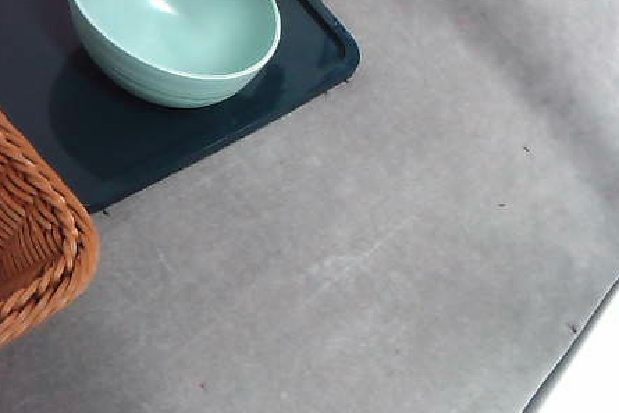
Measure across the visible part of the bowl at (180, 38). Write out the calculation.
True size ≈ 11.2 cm
Opposite edges: (79, 38), (278, 38)
Apparent size = 278 - 79 = 199 px
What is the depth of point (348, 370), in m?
0.372
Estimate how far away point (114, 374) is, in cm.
31.6
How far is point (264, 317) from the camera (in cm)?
36.3
